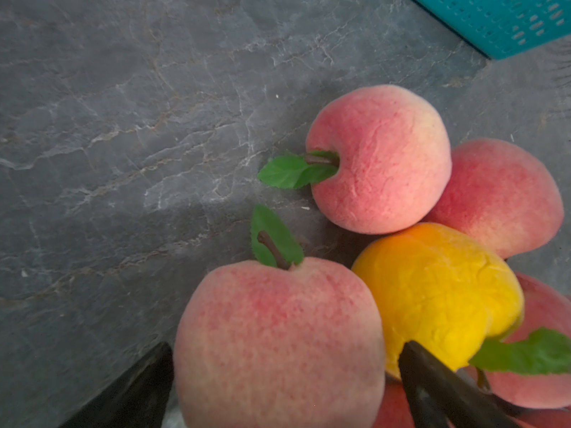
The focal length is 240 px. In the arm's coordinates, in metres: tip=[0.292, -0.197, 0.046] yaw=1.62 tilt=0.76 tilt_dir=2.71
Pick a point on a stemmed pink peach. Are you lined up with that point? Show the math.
Stemmed pink peach: at (279, 341)
Where the gripper would land if it went straight down: (286, 351)
Offset right in the picture: about -0.014 m
Offset up in the picture: about 0.013 m
Picture right, in the arm's axes = (cos(yaw), sin(yaw)) = (cos(1.62), sin(1.62)) = (-0.049, 0.999)
Picture up, in the arm's axes = (-sin(yaw), cos(yaw)) = (-0.999, -0.049)
Move = offset right * picture right + offset up * picture up = -0.014 * (-0.049, 0.999) + 0.013 * (-0.999, -0.049) = (-0.012, -0.015) m
Goal = tip + move = (0.292, -0.197) + (-0.012, -0.015) = (0.280, -0.212) m
Length of the move = sqrt((-0.012)^2 + (-0.015)^2) = 0.019 m
Lined up (within 0.02 m)? 0.019 < 0.02, so yes
